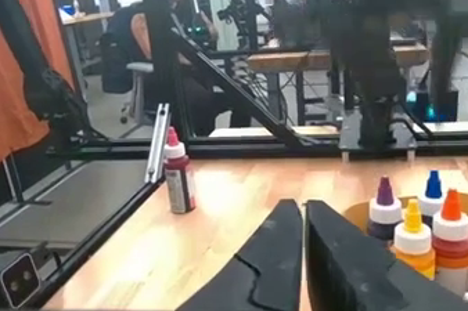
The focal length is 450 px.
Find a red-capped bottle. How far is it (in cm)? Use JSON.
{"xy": [177, 174], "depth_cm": 61.3}
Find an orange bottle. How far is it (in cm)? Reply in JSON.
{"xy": [411, 242], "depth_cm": 33.9}
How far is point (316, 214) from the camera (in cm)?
9.7
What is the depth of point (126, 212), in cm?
64.8
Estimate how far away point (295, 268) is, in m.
0.07
